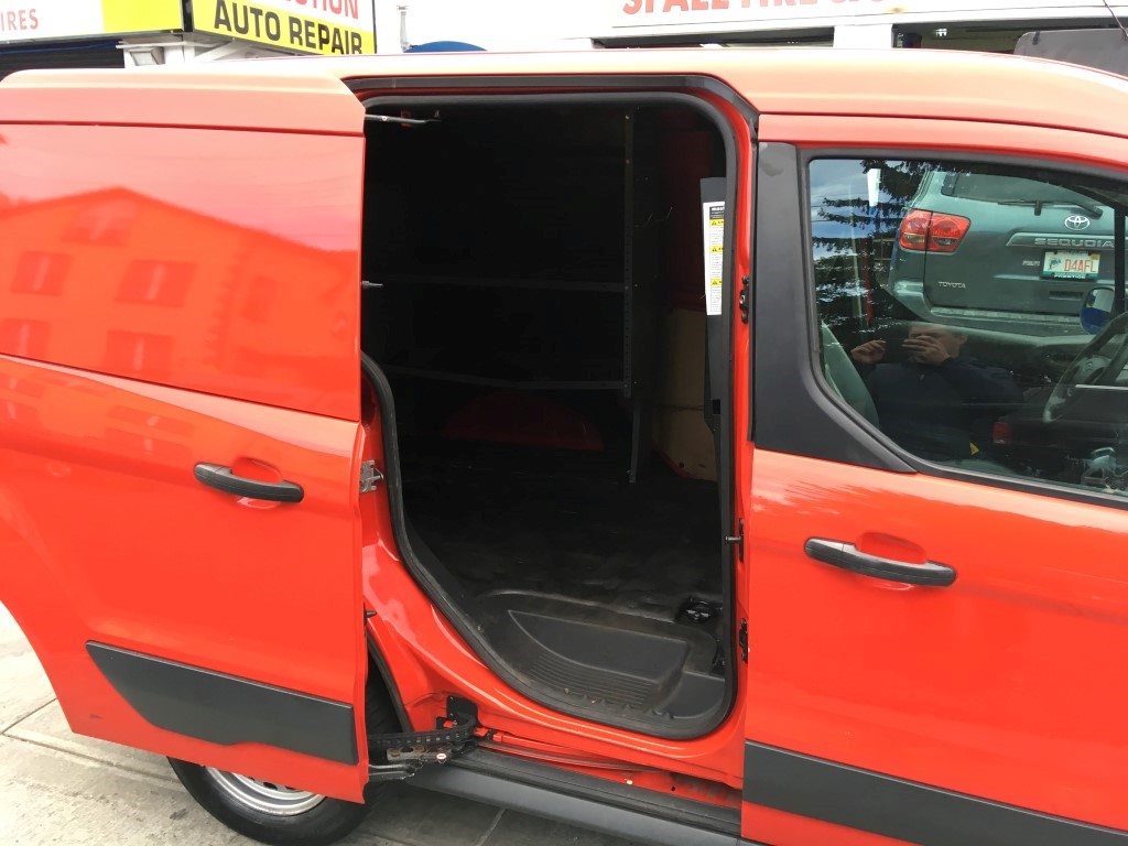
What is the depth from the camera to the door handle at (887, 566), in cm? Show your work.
Edges: (804, 548), (954, 581)
Real size across the view ≈ 25.5 cm
Size in pixels = sqrt((954 - 804)^2 + (581 - 548)^2) = 154 px
Focal length ≈ 940 px
Depth = focal length * real size / size in pixels = 940 * 25.5 / 154 = 155.6 cm
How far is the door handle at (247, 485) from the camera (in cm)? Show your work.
Edges: (193, 473), (303, 498)
Real size across the view ≈ 21.1 cm
Size in pixels = sqrt((303 - 193)^2 + (498 - 473)^2) = 113 px
Depth = focal length * real size / size in pixels = 940 * 21.1 / 113 = 175.5 cm
